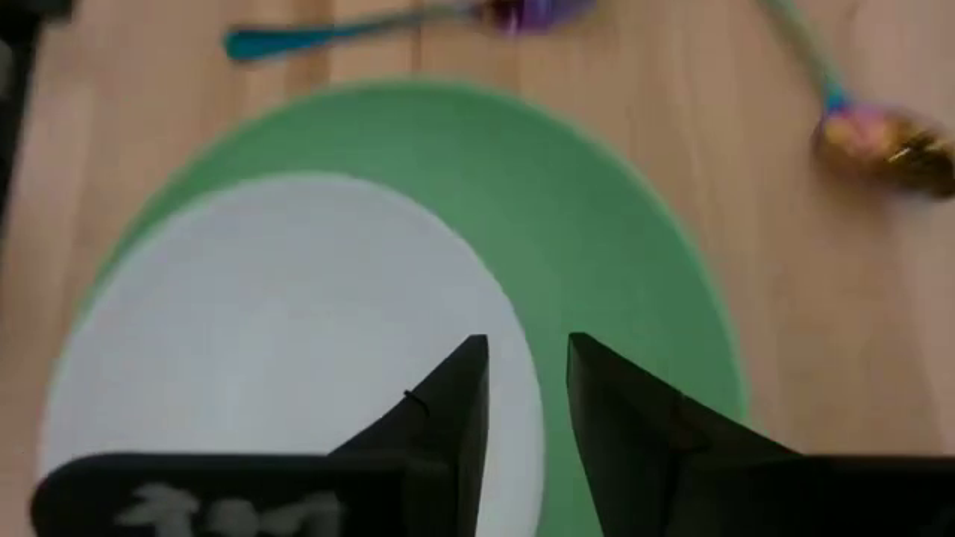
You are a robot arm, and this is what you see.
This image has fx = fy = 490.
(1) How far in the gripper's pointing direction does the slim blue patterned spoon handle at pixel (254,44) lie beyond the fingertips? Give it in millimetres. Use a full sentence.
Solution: The gripper's remaining advance to be level with the slim blue patterned spoon handle at pixel (254,44) is 178 mm.
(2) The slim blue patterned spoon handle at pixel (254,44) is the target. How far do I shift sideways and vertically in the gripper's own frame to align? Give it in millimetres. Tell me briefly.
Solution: Shift 128 mm to the left and 79 mm up.
